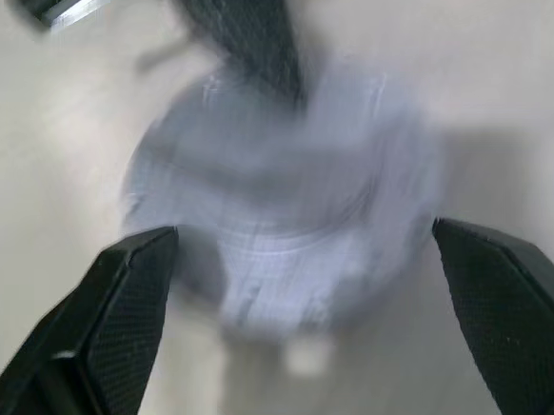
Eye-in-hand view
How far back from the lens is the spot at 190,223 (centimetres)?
around 11 cm
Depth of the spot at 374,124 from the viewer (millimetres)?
around 139 mm
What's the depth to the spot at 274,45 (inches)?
around 4 in
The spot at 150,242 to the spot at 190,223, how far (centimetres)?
around 3 cm
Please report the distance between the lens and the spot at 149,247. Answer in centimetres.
around 8 cm
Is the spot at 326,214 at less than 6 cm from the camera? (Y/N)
N
